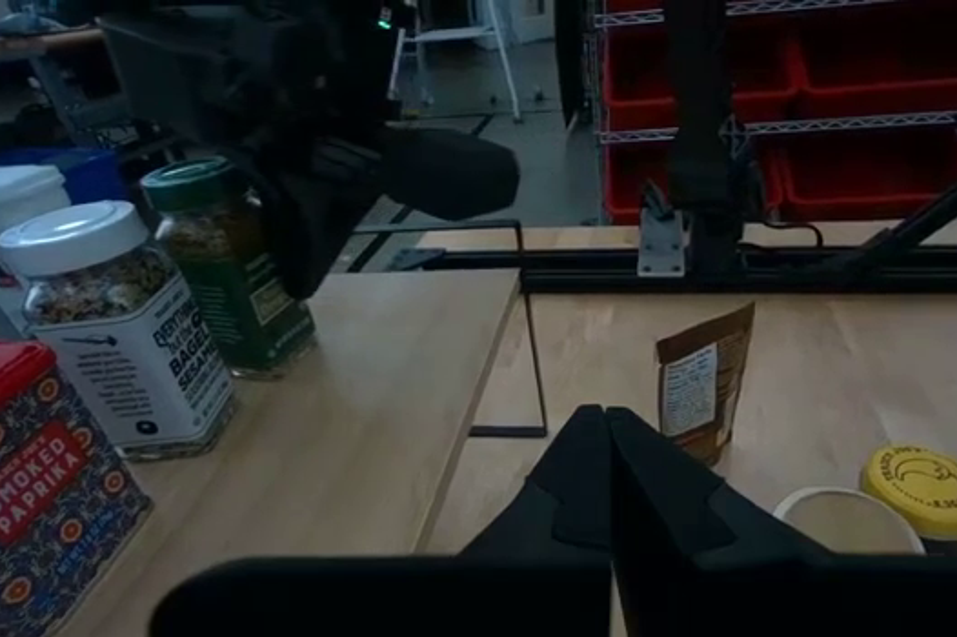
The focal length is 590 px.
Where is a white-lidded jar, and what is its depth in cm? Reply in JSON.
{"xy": [111, 312], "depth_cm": 22.2}
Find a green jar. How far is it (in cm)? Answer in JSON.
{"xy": [197, 192], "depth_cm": 26.5}
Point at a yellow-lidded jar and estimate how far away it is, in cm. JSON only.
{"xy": [928, 488], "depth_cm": 25.8}
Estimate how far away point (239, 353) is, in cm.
30.5
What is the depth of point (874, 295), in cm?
59.5
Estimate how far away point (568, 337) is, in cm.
58.0
